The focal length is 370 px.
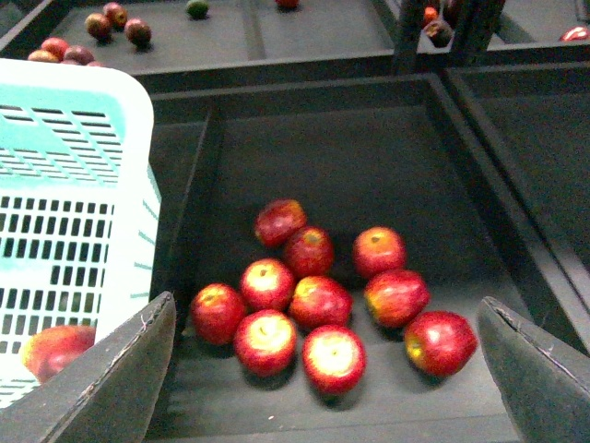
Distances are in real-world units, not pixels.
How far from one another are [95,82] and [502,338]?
0.280 m

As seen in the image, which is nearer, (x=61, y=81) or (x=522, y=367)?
(x=522, y=367)

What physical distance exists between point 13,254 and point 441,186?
2.193 feet

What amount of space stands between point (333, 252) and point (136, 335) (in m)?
0.482

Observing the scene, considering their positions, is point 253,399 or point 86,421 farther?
point 253,399

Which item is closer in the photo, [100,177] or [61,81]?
[61,81]

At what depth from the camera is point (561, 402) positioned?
0.071m

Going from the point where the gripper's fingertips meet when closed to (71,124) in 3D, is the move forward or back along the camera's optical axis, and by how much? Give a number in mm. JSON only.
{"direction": "forward", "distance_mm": 196}

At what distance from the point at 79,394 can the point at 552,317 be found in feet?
1.760

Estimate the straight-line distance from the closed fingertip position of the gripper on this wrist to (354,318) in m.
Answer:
0.426

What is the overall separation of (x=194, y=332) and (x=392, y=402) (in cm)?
26.2

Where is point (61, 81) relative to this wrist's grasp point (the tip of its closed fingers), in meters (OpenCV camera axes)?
(-0.170, -0.122, 0.151)

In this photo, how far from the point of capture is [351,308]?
1.604 ft

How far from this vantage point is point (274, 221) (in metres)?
0.568

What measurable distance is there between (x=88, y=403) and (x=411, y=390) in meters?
0.441

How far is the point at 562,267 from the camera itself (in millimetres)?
474

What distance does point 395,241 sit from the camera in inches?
21.05

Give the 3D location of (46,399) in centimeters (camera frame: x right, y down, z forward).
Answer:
(-4.3, 3.0, 6.2)

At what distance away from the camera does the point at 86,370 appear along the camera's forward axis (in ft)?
0.226

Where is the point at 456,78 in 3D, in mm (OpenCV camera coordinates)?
(355, -324, 802)

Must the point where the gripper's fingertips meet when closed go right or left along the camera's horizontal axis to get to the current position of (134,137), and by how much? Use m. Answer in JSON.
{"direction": "left", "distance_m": 0.115}

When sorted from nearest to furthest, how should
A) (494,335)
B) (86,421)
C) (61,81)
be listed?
(86,421) → (494,335) → (61,81)

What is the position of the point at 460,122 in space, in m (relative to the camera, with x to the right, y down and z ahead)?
(0.329, -0.206, 0.727)

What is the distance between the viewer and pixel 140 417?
8.2 centimetres

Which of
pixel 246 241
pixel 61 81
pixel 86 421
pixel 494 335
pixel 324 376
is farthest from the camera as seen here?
pixel 246 241

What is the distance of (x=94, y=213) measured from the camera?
0.435 metres

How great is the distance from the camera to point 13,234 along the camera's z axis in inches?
16.20
